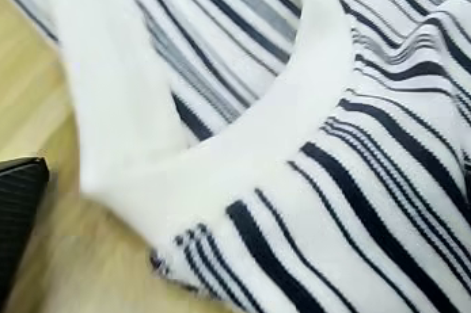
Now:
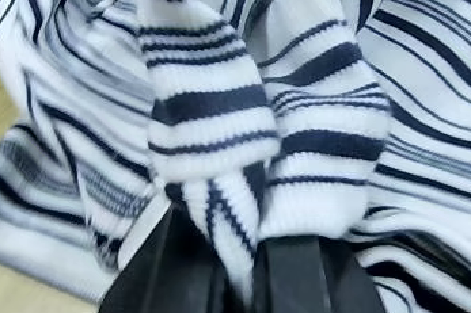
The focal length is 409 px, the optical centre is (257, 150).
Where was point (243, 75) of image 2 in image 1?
moved
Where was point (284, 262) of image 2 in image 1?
moved
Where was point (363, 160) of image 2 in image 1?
moved
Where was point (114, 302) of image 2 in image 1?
on the gripper
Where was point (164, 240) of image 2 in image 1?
on the gripper
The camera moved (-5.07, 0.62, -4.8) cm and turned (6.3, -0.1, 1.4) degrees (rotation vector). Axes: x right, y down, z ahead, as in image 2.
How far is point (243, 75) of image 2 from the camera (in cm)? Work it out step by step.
In image 1: it moved, so can't triangulate
Depth by eye ≈ 7.1 cm
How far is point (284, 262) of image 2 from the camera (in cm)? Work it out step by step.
In image 1: it moved, so can't triangulate
Depth by eye ≈ 6.0 cm
